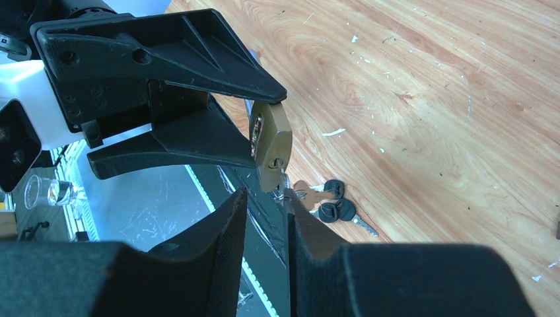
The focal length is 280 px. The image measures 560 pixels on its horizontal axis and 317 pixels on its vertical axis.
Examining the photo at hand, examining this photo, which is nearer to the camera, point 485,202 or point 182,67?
point 182,67

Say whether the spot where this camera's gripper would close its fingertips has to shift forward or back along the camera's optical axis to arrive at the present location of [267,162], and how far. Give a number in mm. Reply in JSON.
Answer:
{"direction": "forward", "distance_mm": 23}

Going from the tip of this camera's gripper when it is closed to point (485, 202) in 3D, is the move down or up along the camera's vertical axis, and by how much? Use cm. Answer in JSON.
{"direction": "down", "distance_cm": 2.8}

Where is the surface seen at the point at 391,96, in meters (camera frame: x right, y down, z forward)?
(0.146, -0.077, 0.361)

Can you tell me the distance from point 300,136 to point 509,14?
0.908ft

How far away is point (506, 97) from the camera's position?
0.295 meters

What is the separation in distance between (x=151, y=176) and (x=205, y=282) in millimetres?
609

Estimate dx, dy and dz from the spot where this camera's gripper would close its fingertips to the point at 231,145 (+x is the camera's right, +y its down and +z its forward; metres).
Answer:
(-0.029, -0.028, 0.066)

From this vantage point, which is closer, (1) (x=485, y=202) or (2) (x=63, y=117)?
(2) (x=63, y=117)

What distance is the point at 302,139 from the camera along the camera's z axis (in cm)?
42.3

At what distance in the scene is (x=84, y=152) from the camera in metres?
0.806

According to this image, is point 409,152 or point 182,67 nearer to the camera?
point 182,67

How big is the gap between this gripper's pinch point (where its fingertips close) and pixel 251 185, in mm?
317

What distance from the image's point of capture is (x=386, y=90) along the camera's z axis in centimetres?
36.6

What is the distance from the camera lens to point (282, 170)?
17.9 cm

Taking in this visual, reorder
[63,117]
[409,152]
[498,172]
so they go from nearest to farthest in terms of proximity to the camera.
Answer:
[63,117]
[498,172]
[409,152]

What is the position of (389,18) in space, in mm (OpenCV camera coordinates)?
(150, -185, 377)

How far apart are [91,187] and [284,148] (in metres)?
0.781

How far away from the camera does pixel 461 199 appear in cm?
30.4

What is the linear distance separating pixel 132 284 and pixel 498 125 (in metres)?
0.364

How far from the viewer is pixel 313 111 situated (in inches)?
16.54

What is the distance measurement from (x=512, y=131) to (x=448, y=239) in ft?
0.426

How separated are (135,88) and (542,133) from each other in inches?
14.37

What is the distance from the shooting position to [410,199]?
1.087ft

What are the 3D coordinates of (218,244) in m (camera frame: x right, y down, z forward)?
(-0.016, 0.024, 0.077)

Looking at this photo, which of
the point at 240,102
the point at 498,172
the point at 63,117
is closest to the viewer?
the point at 63,117

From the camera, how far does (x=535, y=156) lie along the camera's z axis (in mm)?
276
